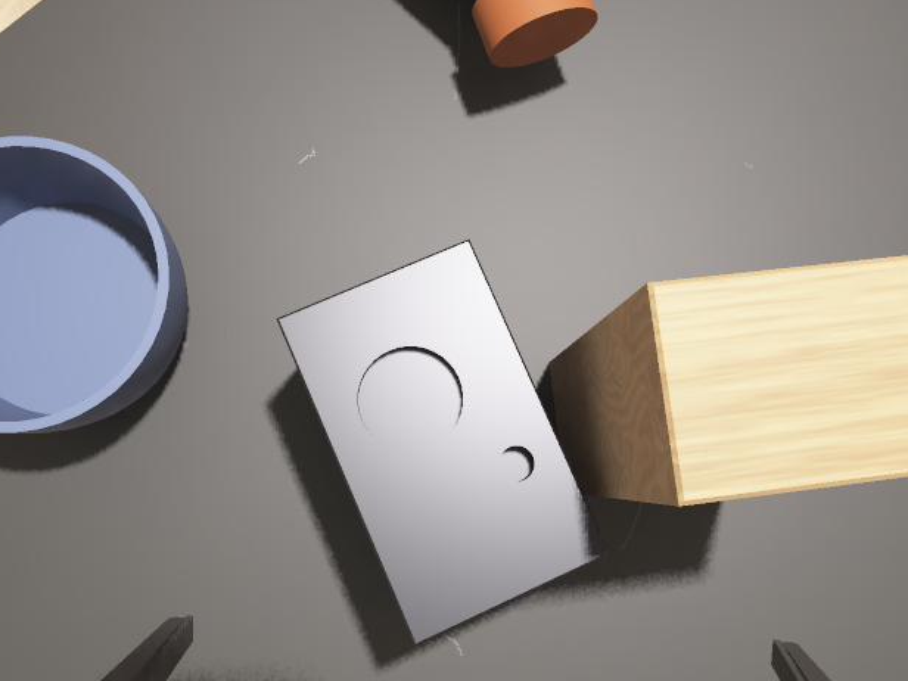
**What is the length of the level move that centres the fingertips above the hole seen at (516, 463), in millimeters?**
28

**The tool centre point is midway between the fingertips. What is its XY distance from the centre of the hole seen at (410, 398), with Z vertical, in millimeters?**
41

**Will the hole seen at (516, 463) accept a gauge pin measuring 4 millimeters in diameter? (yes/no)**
Yes

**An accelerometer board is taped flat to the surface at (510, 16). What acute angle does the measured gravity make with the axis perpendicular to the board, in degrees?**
38

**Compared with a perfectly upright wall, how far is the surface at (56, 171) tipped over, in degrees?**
5

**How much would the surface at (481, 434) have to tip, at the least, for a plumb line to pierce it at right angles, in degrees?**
0

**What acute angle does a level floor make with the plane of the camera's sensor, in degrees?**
8

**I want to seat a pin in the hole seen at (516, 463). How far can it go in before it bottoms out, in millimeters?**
5

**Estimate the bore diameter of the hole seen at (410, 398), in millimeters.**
22

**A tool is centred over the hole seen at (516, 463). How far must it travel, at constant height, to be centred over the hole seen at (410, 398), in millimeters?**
26

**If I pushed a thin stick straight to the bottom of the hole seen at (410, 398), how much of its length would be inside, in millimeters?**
4

